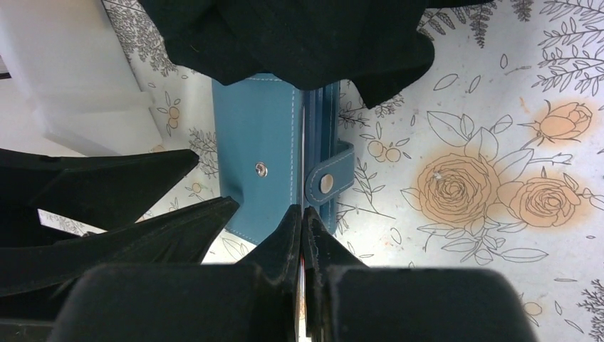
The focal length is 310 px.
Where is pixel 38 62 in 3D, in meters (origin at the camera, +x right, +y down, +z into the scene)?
(-0.145, -0.061, 0.166)

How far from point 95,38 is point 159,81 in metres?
0.05

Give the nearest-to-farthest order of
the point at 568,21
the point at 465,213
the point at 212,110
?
the point at 568,21, the point at 465,213, the point at 212,110

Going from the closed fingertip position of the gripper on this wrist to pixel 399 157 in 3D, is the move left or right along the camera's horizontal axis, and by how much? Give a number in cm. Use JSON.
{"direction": "right", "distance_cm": 5.4}

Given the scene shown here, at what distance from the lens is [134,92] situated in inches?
8.77

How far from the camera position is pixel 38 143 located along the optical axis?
24.7cm

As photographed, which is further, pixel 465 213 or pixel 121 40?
pixel 121 40

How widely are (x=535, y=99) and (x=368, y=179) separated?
90mm

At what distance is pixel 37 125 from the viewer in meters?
0.16

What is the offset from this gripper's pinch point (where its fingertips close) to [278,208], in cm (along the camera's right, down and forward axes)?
(-1.4, 0.0, 2.1)

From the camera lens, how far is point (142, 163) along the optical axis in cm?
19.0

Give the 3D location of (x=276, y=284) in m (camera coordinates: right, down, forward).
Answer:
(-0.004, 0.015, 0.042)

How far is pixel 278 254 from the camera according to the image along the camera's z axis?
85mm

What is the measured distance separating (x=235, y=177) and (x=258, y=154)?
0.091 ft

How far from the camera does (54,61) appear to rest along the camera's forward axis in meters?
0.17

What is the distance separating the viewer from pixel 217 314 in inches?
1.20

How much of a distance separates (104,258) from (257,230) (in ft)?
0.26

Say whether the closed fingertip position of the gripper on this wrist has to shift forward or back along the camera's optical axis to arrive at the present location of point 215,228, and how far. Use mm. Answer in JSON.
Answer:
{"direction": "forward", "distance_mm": 28}

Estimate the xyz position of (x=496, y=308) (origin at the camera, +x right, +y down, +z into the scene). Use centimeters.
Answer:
(1.9, 1.3, 3.1)

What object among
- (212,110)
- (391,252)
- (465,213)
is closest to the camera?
(465,213)

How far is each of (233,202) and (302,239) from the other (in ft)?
0.30

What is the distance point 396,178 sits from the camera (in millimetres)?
177

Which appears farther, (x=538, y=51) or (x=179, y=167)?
(x=179, y=167)

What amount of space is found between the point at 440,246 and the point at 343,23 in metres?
0.13

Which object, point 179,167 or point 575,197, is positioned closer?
point 575,197

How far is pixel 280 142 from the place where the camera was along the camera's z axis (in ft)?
0.52

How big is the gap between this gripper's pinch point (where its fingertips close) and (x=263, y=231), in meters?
0.04
